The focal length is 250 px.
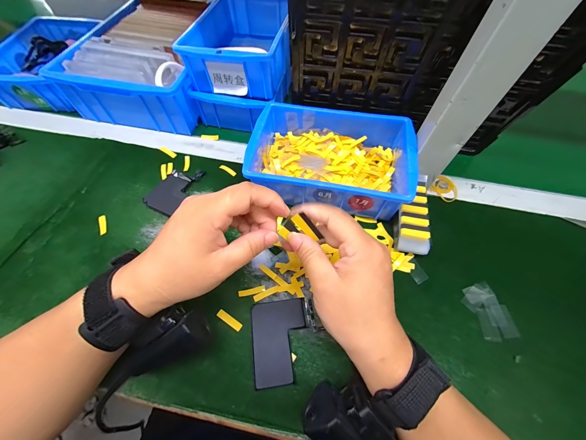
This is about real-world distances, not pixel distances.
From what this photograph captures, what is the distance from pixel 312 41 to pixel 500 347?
1.235ft

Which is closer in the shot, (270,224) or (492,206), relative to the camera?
(270,224)

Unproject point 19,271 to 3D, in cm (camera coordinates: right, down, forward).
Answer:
(-31.1, 5.8, 28.2)

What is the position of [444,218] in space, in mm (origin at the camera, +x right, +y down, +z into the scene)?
(199, -2, 327)

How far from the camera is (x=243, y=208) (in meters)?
0.18

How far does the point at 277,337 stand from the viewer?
250mm

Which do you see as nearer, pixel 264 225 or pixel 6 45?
pixel 264 225

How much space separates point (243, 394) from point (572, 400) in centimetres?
30.0

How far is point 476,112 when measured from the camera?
0.790ft

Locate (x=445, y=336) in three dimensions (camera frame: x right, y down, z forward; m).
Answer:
(0.157, 0.120, 0.256)

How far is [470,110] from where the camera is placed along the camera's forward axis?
0.789 feet

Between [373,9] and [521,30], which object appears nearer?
[521,30]

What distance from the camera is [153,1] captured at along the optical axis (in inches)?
19.04

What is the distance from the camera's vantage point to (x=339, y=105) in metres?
0.35

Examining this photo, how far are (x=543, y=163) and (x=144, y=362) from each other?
985 mm

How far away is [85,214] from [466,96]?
1.495ft

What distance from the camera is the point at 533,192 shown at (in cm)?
35.5

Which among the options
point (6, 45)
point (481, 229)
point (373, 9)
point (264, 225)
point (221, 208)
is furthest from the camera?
point (6, 45)

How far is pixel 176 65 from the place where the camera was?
14.88 inches

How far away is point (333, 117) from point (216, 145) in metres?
0.18

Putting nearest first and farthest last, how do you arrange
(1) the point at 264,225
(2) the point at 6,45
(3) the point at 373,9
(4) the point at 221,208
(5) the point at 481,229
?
(4) the point at 221,208 < (1) the point at 264,225 < (3) the point at 373,9 < (5) the point at 481,229 < (2) the point at 6,45

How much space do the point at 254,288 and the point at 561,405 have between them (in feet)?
1.00

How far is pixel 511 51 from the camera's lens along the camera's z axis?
0.20 meters
